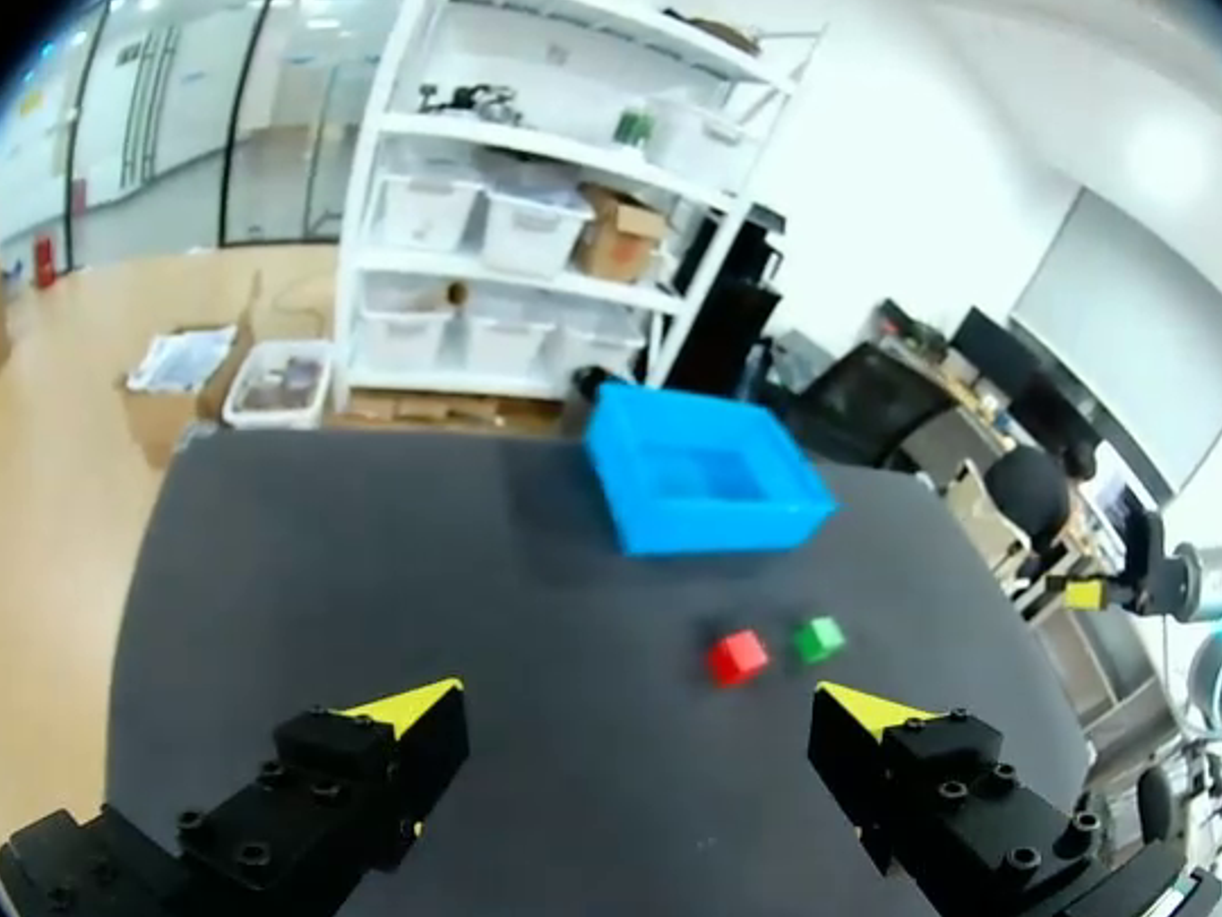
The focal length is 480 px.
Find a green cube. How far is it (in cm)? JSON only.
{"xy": [822, 639], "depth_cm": 39.7}
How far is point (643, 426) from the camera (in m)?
0.518
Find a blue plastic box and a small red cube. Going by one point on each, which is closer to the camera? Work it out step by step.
Blue plastic box: at (704, 474), depth: about 54.8 cm
Small red cube: at (741, 655), depth: about 35.1 cm
Compare the depths: 35.1 < 54.8
Answer: small red cube
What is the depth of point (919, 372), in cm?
116.9
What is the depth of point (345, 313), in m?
1.137
